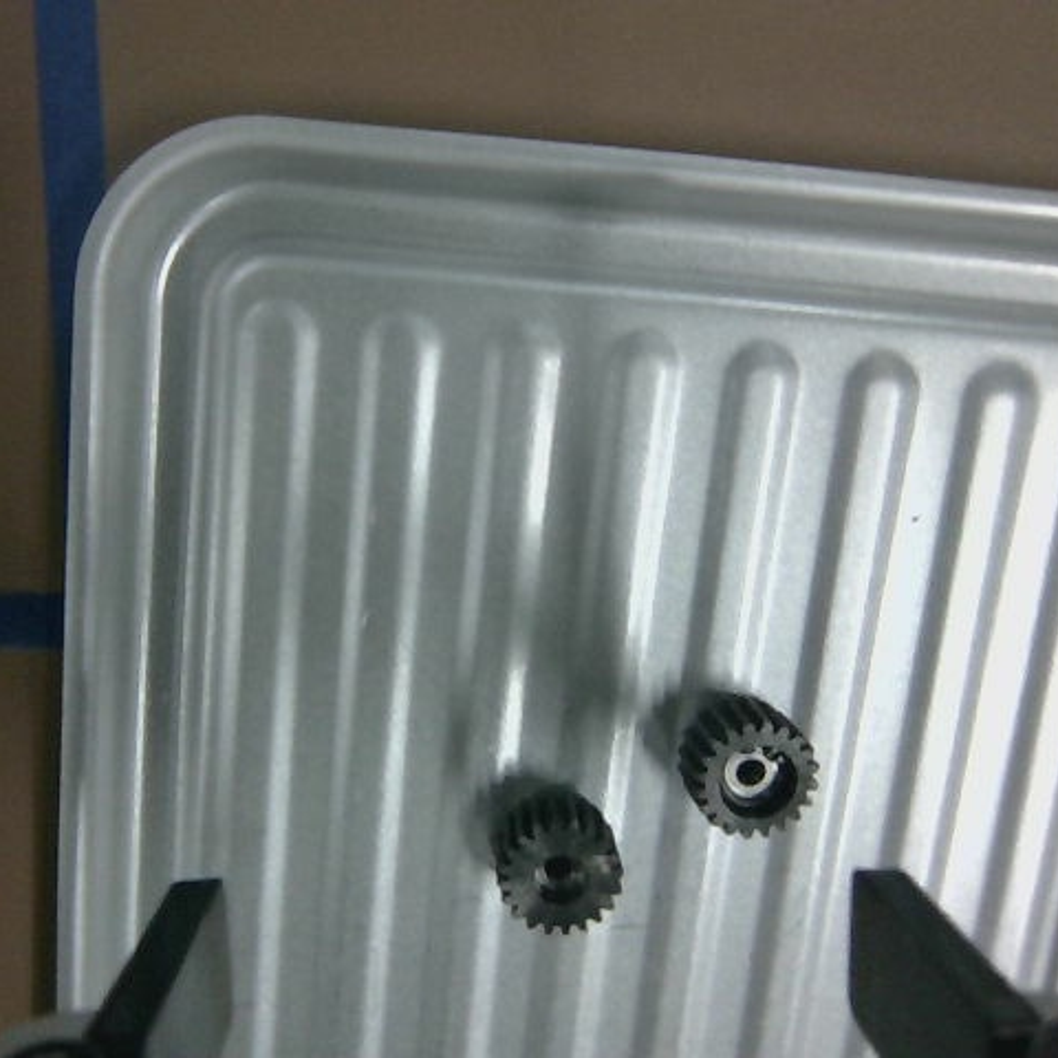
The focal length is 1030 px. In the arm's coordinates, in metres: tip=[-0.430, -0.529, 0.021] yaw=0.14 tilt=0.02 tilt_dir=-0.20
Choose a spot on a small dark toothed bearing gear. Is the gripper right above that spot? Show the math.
Small dark toothed bearing gear: pixel (748, 765)
Going straight down, the gripper lands at: (525, 864)
Offset right in the picture ≈ 0.038 m
Offset up in the picture ≈ 0.014 m
Picture right, in the arm's axes = (cos(yaw), sin(yaw)) = (cos(0.14), sin(0.14)) = (0.990, 0.140)
Picture up, in the arm's axes = (-sin(yaw), cos(yaw)) = (-0.140, 0.990)
Move = offset right × picture right + offset up × picture up = 0.038 × (0.990, 0.140) + 0.014 × (-0.140, 0.990) = (0.036, 0.019) m
New position = tip + move = (-0.430, -0.529) + (0.036, 0.019) = (-0.394, -0.510) m
Distance to move = √(0.036² + 0.019²) = 0.041 m
Lined up (within 0.02 m)? 0.041 ≥ 0.02, so no
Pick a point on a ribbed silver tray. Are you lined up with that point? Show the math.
Ribbed silver tray: pixel (483, 446)
Going straight down, the gripper lands at: (525, 864)
Offset right in the picture ≈ -0.005 m
Offset up in the picture ≈ 0.069 m
Picture right, in the arm's axes = (cos(yaw), sin(yaw)) = (cos(0.14), sin(0.14)) = (0.990, 0.140)
Picture up, in the arm's axes = (-sin(yaw), cos(yaw)) = (-0.140, 0.990)
Move = offset right × picture right + offset up × picture up = -0.005 × (0.990, 0.140) + 0.069 × (-0.140, 0.990) = (-0.015, 0.068) m
New position = tip + move = (-0.430, -0.529) + (-0.015, 0.068) = (-0.445, -0.461) m
Distance to move = √((-0.015)² + 0.068²) = 0.070 m
Lined up (within 0.02 m)? 0.070 ≥ 0.02, so no
